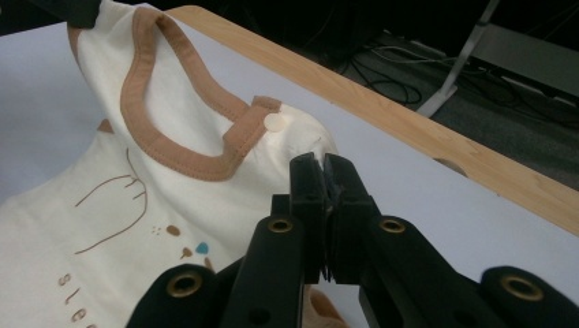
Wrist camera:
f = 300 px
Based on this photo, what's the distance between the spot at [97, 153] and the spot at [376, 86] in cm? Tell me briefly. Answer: I get 150.4 centimetres.
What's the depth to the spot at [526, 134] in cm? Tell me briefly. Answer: Its depth is about 142.2 centimetres.
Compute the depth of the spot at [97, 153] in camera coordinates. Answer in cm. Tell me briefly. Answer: Around 27.0 centimetres.
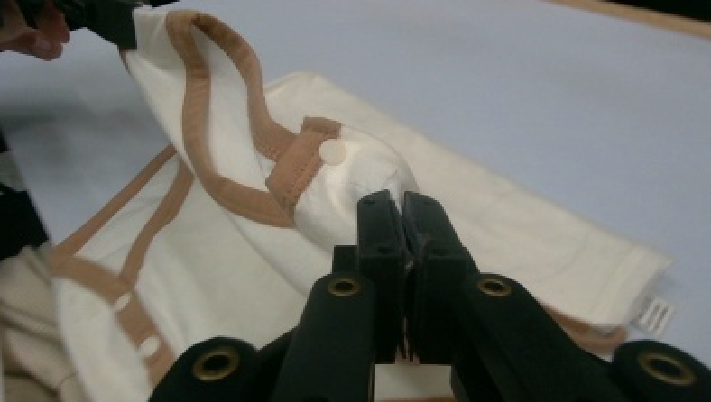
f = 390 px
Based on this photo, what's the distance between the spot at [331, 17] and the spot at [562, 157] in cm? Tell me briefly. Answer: I get 29.9 centimetres.
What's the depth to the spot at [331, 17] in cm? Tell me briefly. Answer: Its depth is about 43.1 centimetres.
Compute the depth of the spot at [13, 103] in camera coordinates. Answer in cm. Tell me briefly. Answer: Around 34.0 centimetres.
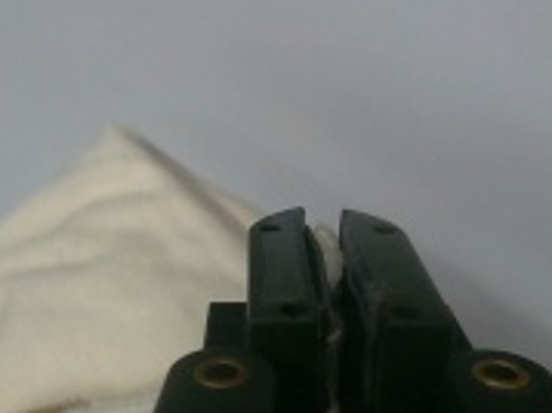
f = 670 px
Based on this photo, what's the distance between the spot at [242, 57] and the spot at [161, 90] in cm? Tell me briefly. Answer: I get 2.4 centimetres.
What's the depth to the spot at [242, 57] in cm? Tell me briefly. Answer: Its depth is about 19.1 centimetres.
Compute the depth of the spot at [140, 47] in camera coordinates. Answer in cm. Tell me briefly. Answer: Around 19.9 centimetres.
